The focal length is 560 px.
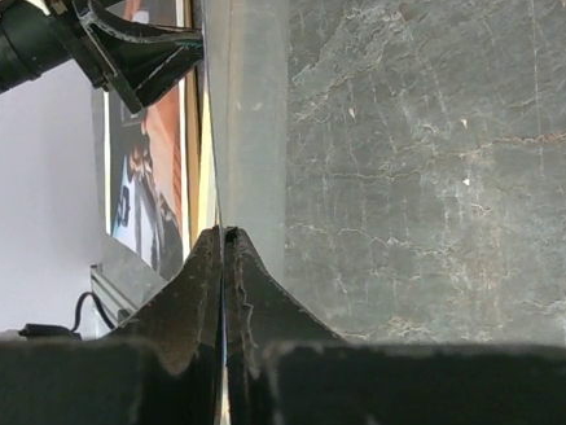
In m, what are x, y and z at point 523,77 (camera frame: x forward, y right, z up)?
(0.207, 0.086, 0.049)

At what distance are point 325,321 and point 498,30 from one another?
18.7cm

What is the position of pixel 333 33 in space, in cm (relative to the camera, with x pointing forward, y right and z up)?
(29.7, 2.6, 9.6)

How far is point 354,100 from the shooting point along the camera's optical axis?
0.950ft

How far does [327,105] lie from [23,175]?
702 mm

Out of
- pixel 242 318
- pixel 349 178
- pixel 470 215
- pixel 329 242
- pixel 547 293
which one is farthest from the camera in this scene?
pixel 329 242

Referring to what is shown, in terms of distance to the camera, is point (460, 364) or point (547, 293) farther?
point (547, 293)

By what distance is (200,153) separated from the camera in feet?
1.519

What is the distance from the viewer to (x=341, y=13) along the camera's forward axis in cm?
28.9

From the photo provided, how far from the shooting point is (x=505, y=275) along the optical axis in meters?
0.225

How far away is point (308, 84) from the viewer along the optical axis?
323 millimetres

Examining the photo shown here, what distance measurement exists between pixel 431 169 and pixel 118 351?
0.758 ft

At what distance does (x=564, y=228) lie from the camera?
202mm

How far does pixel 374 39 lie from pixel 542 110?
0.311 feet

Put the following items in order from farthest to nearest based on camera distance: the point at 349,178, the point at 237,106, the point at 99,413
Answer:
1. the point at 237,106
2. the point at 349,178
3. the point at 99,413

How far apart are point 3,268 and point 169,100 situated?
52.8 cm

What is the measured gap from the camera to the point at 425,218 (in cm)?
25.7

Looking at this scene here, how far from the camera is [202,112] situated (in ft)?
1.474

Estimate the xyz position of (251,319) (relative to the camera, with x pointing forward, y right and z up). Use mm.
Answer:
(87, -5, -16)

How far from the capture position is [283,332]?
0.082m

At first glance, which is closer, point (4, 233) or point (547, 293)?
point (547, 293)

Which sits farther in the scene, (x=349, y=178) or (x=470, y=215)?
(x=349, y=178)

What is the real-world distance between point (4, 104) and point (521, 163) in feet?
2.694
